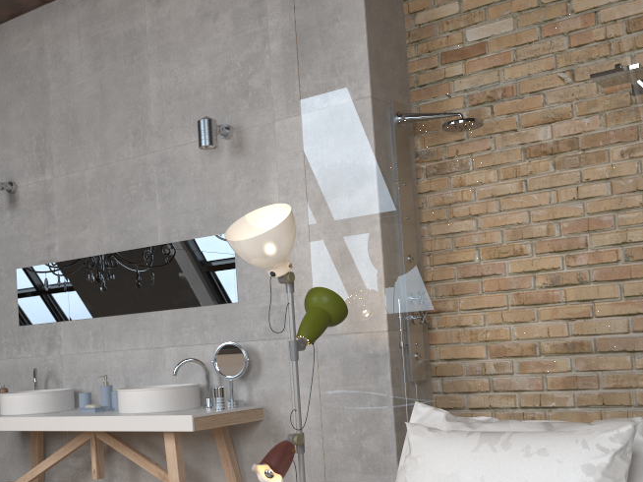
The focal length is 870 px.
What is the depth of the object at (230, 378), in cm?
455.5
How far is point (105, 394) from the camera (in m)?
4.994
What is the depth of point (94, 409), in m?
4.882
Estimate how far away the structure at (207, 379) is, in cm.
466.5
